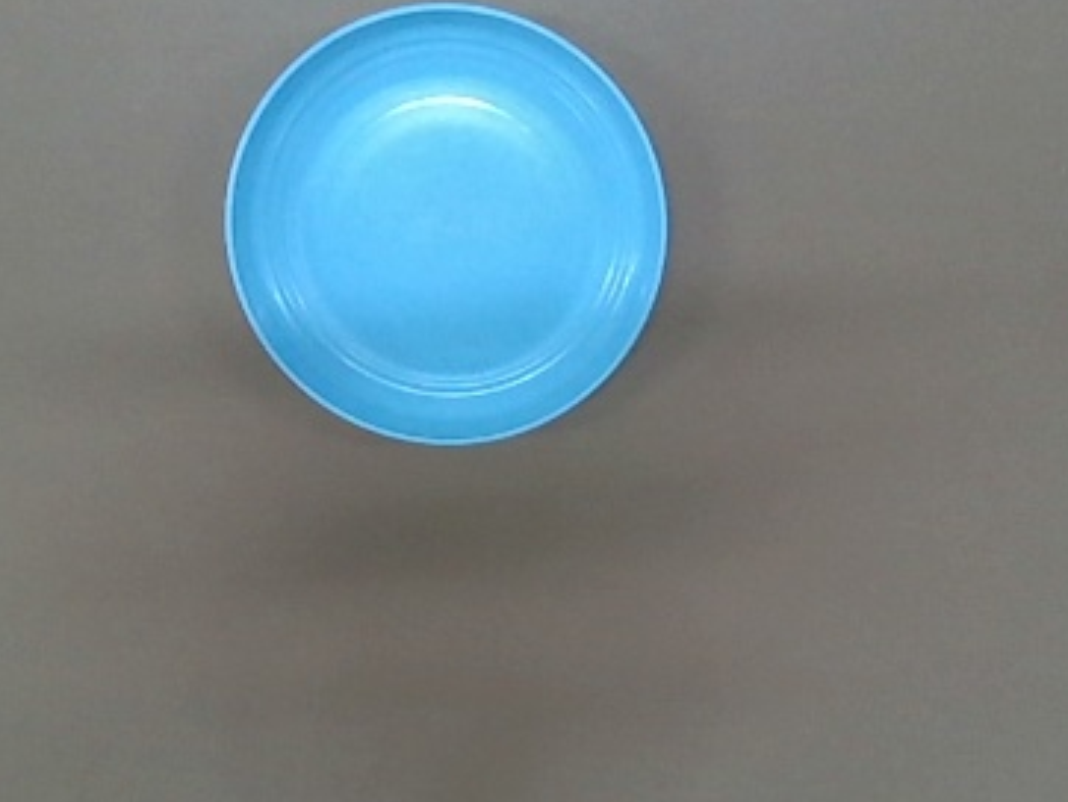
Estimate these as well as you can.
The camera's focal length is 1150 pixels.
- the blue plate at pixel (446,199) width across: 8 inches.
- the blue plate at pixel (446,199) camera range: 21 inches.
